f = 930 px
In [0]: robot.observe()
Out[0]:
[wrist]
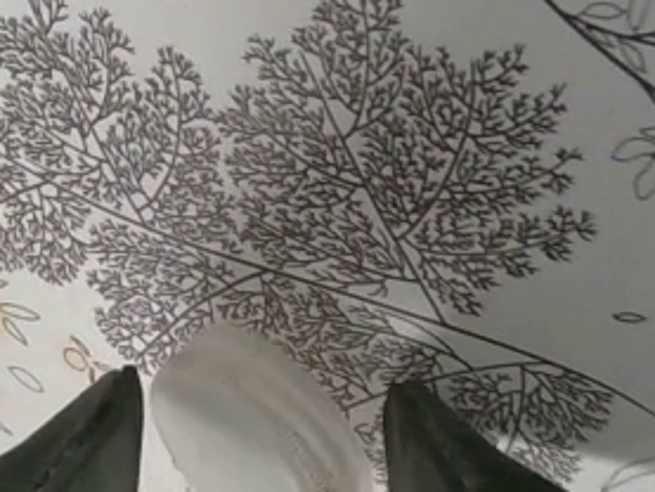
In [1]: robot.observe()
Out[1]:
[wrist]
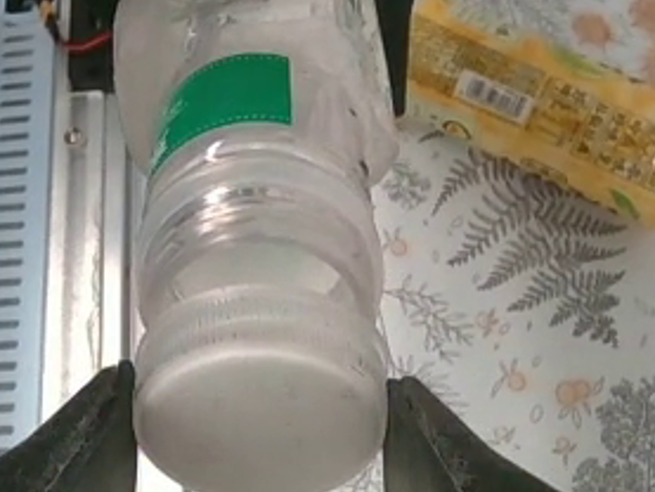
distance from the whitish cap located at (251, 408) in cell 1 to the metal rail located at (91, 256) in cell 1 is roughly 359 millimeters
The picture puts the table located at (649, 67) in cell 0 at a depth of 108 millimeters.
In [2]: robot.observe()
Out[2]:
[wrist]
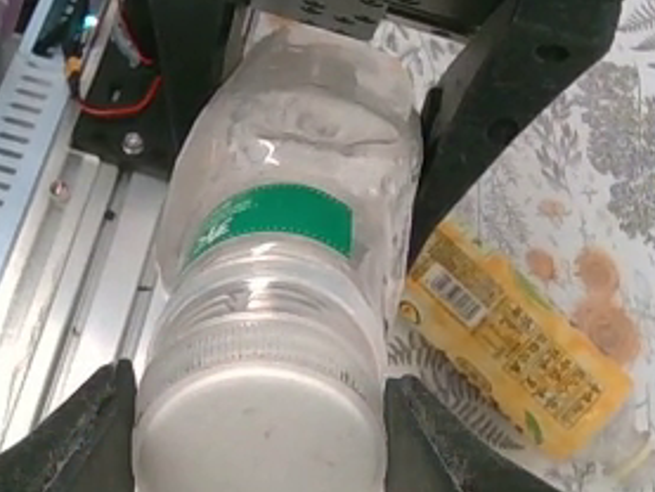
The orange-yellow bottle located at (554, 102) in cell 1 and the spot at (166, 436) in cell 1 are 367 millimeters apart.
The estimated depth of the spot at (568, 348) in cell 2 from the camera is 484 millimeters.
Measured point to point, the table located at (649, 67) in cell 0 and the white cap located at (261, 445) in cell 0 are 80 millimeters apart.
